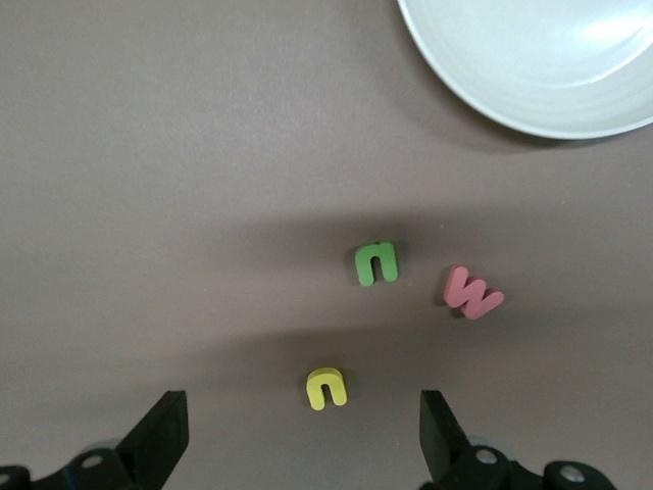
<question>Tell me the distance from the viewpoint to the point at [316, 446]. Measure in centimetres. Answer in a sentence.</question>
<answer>That's 26.4 centimetres.</answer>
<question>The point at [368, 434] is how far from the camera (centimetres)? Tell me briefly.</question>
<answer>Roughly 26.3 centimetres.</answer>
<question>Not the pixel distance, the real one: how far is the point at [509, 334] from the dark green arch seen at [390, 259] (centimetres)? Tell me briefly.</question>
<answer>roughly 9.4 centimetres</answer>
